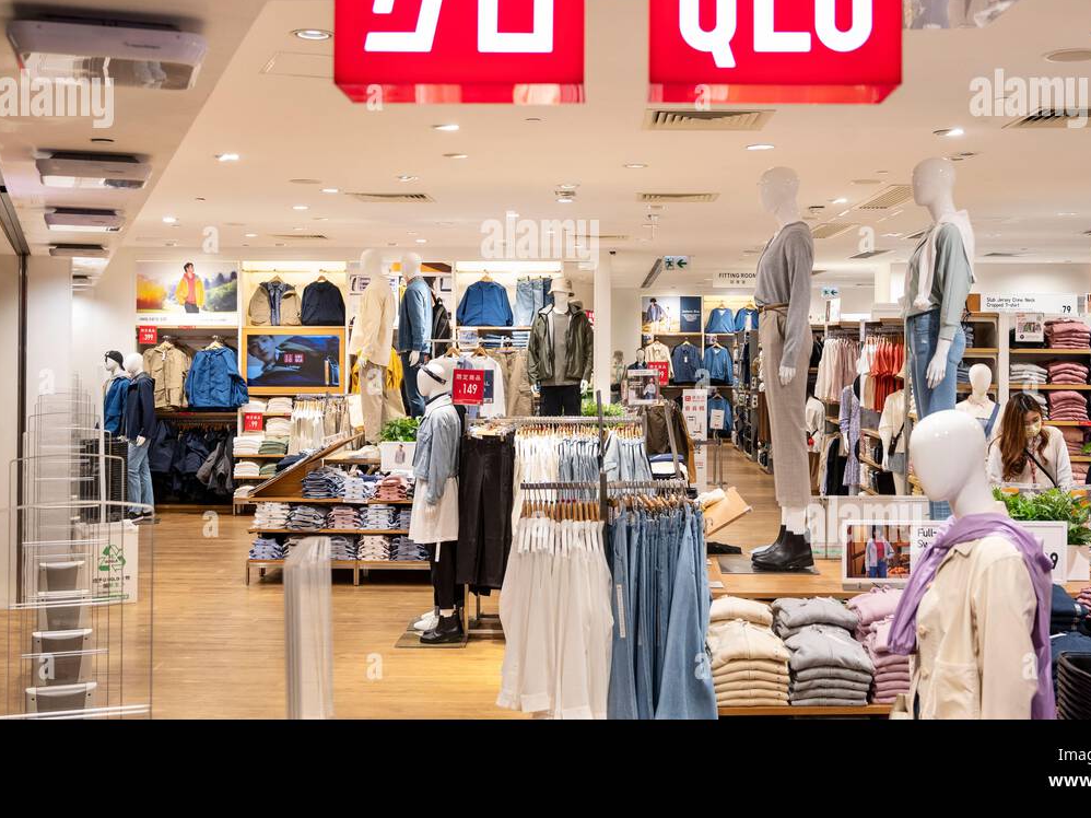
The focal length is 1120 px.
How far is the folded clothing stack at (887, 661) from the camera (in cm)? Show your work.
Endpoints: (880, 620), (892, 704)
Physical span ≈ 31.5 cm
Span in the image = √((892 − 880)² + (704 − 620)²) = 85 px
Depth = focal length × physical span / span in the image = 1120 × 31.5 / 85 = 415.1 cm
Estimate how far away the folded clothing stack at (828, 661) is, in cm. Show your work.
Endpoints: (789, 667), (874, 667)
Physical span ≈ 30.3 cm
Span in the image = 874 − 789 = 85 px
Depth = focal length × physical span / span in the image = 1120 × 30.3 / 85 = 399.2 cm
